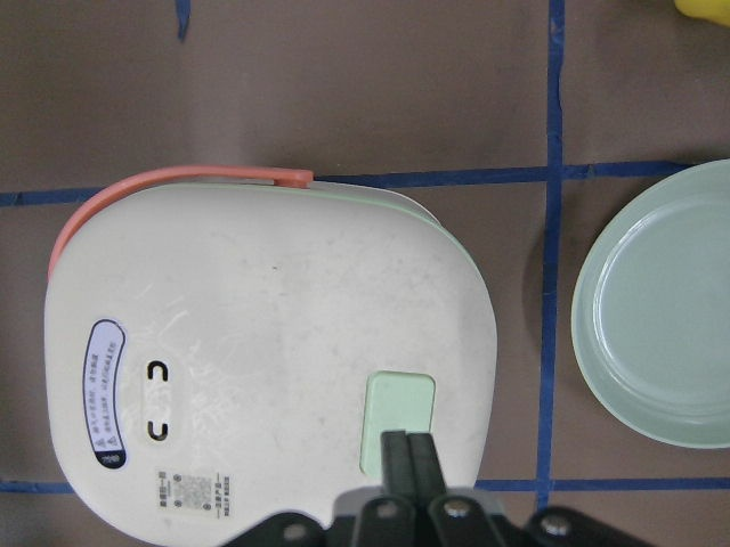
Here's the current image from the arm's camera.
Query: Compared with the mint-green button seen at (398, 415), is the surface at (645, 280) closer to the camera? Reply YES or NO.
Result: NO
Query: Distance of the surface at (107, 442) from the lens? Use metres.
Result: 0.209 m
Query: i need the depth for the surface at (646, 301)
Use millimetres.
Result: 362 mm
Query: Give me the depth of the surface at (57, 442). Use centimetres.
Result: 21.3 cm
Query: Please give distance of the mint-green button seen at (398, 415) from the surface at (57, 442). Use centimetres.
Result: 13.9 cm
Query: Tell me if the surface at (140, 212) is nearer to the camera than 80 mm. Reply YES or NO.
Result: NO
